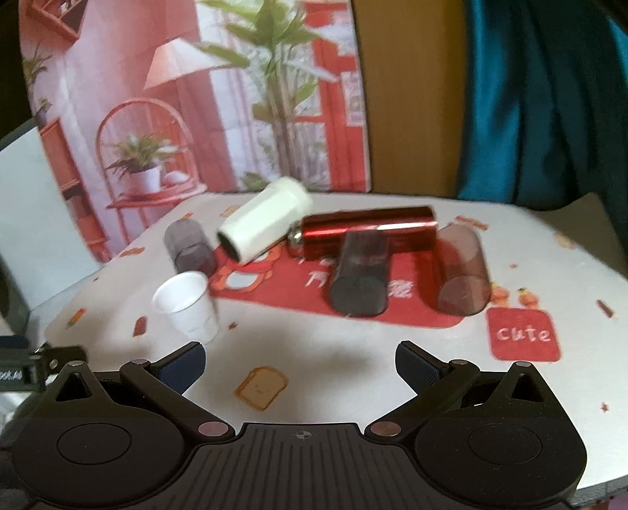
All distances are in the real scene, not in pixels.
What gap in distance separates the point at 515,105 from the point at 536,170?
130 millimetres

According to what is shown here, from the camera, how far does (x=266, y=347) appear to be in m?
0.309

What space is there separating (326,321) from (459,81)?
0.499 meters

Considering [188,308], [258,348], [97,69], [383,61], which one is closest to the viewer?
[188,308]

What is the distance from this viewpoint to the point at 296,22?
0.524 m

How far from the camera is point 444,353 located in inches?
10.43

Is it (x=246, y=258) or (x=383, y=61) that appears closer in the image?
(x=246, y=258)

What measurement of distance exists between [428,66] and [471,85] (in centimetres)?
12.7

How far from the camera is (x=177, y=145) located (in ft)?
2.578

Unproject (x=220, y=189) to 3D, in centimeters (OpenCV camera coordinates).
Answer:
(-25.1, -26.9, 87.8)

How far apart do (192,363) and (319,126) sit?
73.2cm

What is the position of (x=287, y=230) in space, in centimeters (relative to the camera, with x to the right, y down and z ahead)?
(-2.0, -6.6, 43.7)

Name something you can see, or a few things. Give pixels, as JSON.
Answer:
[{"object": "red mat", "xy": [392, 298]}]

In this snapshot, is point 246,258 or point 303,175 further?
point 303,175

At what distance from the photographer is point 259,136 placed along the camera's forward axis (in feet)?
2.447

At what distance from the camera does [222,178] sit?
0.853 meters

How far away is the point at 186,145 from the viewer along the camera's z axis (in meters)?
0.785

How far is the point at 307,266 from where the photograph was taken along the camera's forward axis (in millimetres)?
412
